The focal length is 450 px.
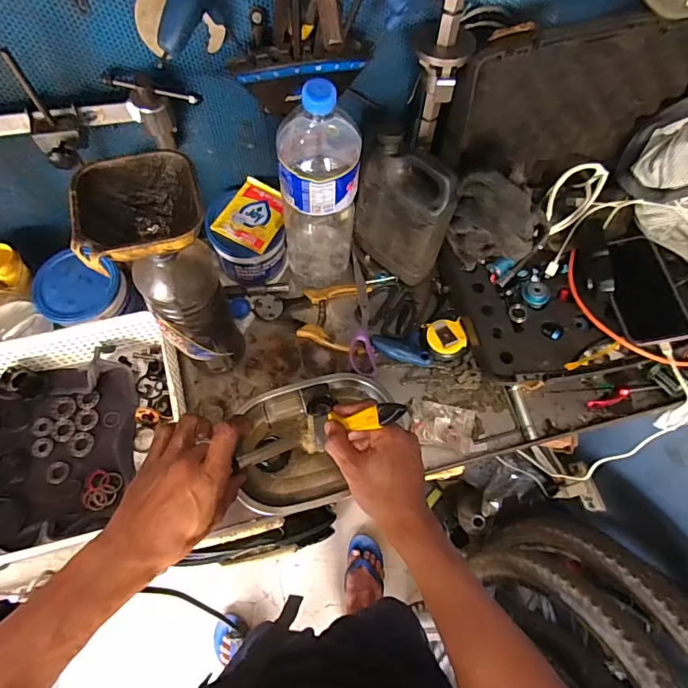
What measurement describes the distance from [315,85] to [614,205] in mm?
467

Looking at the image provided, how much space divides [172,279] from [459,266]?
393mm

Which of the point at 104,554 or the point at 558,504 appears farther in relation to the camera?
the point at 558,504

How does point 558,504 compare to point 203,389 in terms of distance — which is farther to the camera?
point 558,504

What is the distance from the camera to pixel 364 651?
51.6 centimetres

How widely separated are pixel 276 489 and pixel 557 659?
2.043 feet

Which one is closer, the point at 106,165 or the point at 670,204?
the point at 106,165

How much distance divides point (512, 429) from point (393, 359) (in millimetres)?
184

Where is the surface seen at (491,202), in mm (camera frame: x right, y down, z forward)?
(177, -169, 540)

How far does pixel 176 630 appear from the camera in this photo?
128.7 centimetres

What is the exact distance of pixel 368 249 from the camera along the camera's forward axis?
0.67 metres

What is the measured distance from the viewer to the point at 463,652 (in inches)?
14.28

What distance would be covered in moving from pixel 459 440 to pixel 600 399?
0.21 metres

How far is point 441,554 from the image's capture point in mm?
395

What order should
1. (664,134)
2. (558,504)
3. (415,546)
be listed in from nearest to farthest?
(415,546) < (664,134) < (558,504)

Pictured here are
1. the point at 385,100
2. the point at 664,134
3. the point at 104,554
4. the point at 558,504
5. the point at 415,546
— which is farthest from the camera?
the point at 558,504

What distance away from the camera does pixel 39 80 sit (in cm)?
43.3

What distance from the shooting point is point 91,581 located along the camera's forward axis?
0.34 meters

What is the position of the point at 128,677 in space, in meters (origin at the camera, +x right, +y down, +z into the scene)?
(-0.586, 0.907, 1.227)

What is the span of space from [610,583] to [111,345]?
0.95 m

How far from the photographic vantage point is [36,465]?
553 mm

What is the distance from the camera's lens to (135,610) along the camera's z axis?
1.26 metres

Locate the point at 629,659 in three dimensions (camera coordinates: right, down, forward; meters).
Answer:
(0.465, 0.512, 0.733)
